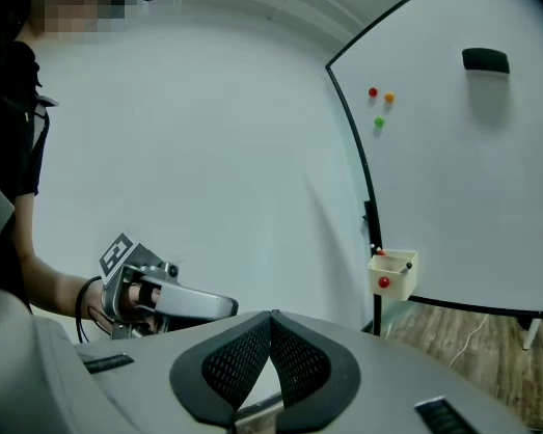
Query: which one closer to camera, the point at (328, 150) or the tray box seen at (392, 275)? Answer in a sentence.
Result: Of the point at (328, 150) and the tray box seen at (392, 275), the camera is closer to the tray box seen at (392, 275).
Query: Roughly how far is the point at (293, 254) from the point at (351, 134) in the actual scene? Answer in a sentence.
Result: The distance from the point at (293, 254) to the point at (351, 134) is 43.2 inches.
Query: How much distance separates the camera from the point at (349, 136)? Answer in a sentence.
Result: The image puts the point at (349, 136) at a depth of 45.8 inches.
